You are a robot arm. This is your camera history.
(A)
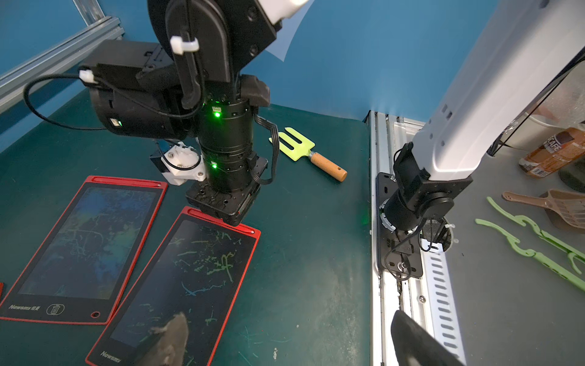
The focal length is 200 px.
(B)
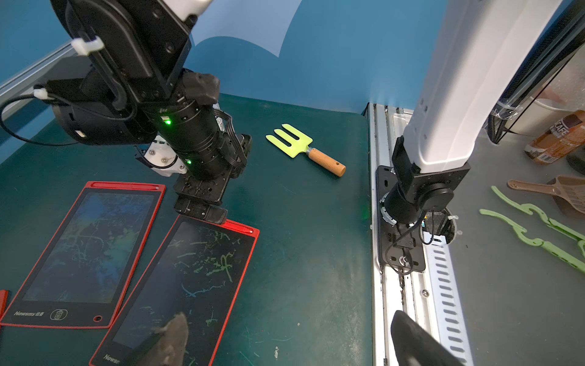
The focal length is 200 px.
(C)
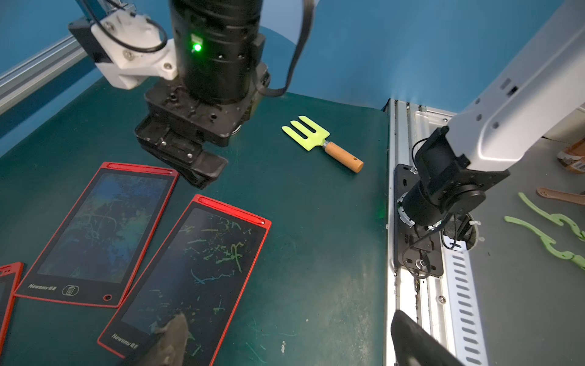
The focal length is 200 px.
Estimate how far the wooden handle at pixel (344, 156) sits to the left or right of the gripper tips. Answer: 10.5 cm to the right
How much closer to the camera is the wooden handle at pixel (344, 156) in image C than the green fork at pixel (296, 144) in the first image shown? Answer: 6.6 cm
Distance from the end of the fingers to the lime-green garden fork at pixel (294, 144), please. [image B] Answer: 38.0 cm
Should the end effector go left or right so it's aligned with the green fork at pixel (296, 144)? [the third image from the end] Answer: right
